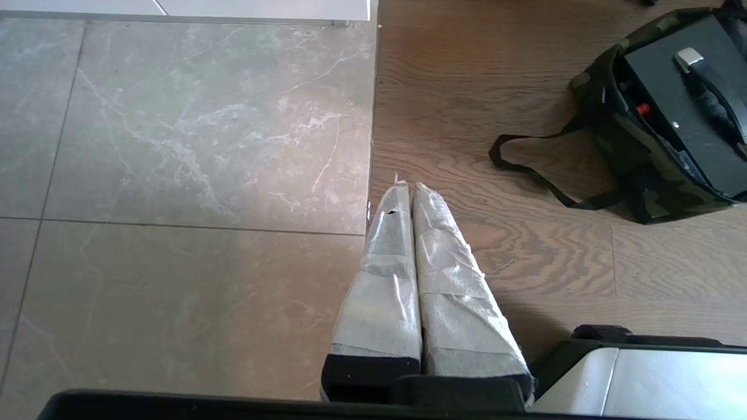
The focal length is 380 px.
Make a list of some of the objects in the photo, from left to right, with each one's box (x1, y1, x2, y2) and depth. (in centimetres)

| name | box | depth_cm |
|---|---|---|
| camouflage bag | [490, 0, 747, 224] | 59.5 |
| black case | [625, 16, 747, 197] | 55.0 |

